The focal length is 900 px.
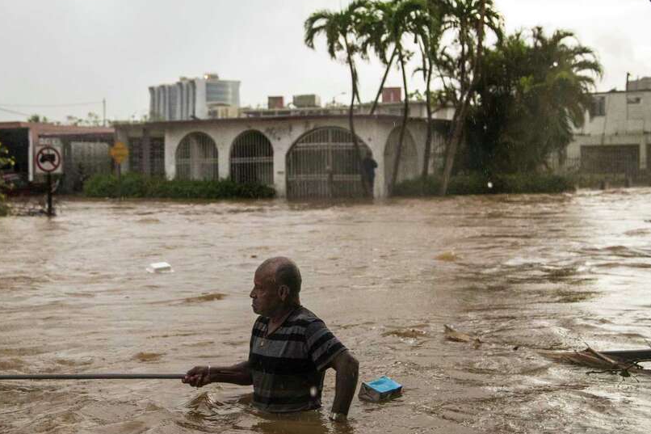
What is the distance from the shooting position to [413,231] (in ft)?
56.6

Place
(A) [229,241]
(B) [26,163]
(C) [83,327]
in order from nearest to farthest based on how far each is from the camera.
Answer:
(C) [83,327], (A) [229,241], (B) [26,163]

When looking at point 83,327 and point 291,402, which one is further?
point 83,327

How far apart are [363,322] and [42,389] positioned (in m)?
3.06

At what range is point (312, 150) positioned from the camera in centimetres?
3402

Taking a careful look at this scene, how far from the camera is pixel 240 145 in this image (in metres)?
35.8

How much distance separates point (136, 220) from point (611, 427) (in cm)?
1813

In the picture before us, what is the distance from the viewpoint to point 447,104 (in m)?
37.3

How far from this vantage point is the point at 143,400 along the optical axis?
18.0ft

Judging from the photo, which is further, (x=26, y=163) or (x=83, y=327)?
(x=26, y=163)

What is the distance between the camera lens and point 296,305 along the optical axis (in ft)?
15.3

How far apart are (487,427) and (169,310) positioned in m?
4.58

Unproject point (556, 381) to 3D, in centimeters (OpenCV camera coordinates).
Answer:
(143, 102, 573)

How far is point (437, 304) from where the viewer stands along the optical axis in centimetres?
877

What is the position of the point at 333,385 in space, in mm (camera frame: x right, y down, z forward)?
(53, 1075, 5822)

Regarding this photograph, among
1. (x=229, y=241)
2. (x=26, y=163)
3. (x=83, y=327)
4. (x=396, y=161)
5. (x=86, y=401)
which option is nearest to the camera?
(x=86, y=401)

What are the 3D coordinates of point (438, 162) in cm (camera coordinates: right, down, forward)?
(463, -227, 3734)

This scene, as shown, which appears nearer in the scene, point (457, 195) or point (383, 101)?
point (457, 195)

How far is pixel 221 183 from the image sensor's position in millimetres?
34641

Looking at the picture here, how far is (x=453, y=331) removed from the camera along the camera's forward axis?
23.7ft

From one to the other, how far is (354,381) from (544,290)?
5265mm

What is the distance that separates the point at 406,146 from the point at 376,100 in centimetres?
440

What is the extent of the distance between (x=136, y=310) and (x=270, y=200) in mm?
23149
